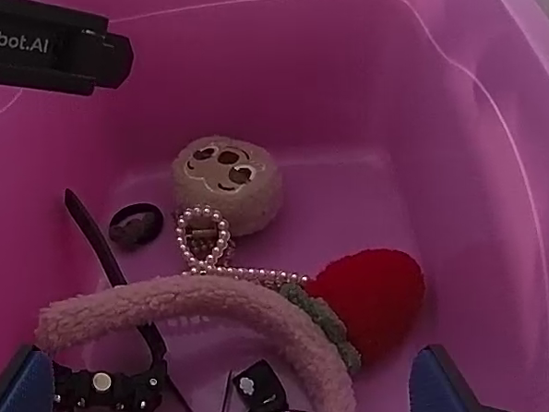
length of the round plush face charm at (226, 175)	74 mm.
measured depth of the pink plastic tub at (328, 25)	328 mm.
